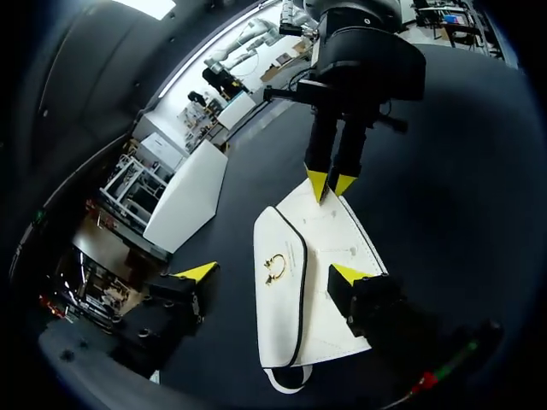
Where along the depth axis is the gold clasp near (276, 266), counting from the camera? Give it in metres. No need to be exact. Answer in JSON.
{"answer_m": 0.18}
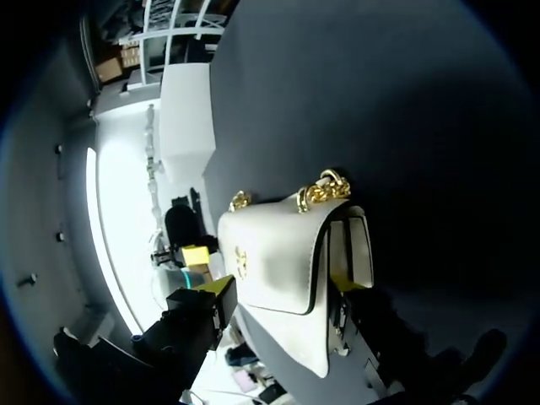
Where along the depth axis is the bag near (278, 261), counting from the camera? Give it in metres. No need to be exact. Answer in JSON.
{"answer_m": 0.11}
